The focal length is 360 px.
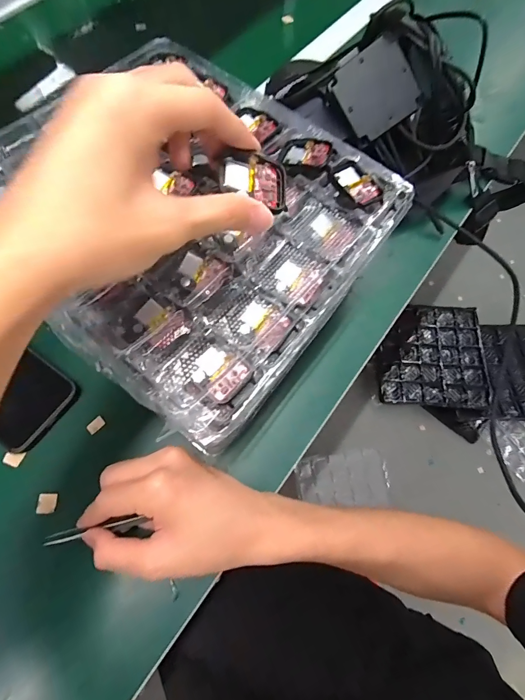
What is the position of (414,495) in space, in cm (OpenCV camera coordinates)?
(41.8, 39.8, 99.1)

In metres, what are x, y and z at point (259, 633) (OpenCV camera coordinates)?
(-0.003, 0.283, 0.360)

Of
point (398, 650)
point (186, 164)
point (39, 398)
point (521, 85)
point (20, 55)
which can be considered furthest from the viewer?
point (521, 85)

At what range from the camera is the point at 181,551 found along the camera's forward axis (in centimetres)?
25.0

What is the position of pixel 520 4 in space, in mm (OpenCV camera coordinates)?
(569, -762, 797)

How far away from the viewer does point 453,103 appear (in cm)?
40.1

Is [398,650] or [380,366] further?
[380,366]

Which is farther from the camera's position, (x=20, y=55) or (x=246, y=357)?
(x=20, y=55)

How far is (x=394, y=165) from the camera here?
412mm

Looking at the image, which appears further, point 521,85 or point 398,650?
point 521,85

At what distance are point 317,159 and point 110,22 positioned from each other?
0.781m

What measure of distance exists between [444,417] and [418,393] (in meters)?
0.099

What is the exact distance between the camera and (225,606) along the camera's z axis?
0.366m

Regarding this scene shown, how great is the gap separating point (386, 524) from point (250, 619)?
0.585ft

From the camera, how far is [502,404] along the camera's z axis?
3.324 ft

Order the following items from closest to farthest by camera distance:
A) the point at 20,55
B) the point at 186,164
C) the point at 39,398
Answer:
the point at 186,164 → the point at 39,398 → the point at 20,55

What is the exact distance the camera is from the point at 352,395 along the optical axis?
41.85 inches

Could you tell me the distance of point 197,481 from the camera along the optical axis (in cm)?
26.1

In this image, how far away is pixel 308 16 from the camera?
112.8 centimetres

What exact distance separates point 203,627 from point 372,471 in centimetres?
74.1

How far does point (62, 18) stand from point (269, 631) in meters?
1.015

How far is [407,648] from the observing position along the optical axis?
37.1 centimetres

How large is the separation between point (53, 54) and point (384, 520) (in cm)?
95.3
